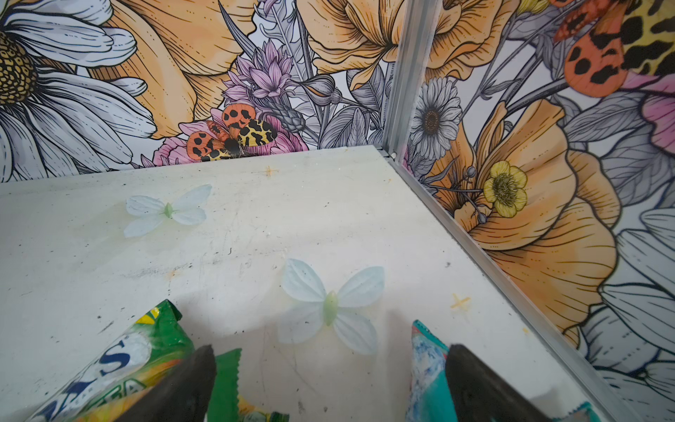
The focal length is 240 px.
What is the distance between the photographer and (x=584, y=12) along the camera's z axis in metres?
0.202

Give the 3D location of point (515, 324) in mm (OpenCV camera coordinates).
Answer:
(164, 86, 210)

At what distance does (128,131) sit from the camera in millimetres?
359

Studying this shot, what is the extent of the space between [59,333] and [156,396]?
0.694 ft

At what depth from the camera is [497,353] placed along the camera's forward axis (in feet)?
0.626

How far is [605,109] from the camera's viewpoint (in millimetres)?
199

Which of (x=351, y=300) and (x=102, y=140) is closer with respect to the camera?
(x=351, y=300)

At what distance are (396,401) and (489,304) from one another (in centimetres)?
12.7

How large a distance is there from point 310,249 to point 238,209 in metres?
0.113

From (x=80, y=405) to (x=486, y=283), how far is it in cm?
31.4

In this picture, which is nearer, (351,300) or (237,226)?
(351,300)

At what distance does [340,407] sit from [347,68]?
43.2 cm

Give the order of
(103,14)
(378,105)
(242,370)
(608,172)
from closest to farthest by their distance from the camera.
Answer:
1. (242,370)
2. (608,172)
3. (103,14)
4. (378,105)

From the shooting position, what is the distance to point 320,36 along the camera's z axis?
0.361 m

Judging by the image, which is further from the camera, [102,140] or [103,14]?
[102,140]

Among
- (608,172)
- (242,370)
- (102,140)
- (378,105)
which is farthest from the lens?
(378,105)

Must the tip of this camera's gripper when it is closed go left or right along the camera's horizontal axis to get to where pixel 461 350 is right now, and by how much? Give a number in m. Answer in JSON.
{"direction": "right", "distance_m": 0.048}

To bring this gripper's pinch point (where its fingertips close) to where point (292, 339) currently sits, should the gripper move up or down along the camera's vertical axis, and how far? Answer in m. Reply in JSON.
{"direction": "down", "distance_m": 0.039}

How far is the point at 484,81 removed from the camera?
300 mm

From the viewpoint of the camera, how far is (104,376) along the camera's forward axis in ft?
0.451

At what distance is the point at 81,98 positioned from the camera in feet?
1.050

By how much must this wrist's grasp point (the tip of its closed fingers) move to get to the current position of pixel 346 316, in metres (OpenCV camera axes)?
(0.012, 0.028, 0.111)

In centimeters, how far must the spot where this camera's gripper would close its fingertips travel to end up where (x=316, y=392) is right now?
9.5

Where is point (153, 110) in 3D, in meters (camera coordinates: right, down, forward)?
(-0.265, -0.153, 0.352)

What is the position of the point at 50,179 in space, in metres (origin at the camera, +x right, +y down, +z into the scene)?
(-0.398, -0.055, 0.335)

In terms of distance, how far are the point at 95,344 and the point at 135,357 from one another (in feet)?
0.241

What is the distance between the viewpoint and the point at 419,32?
1.222ft
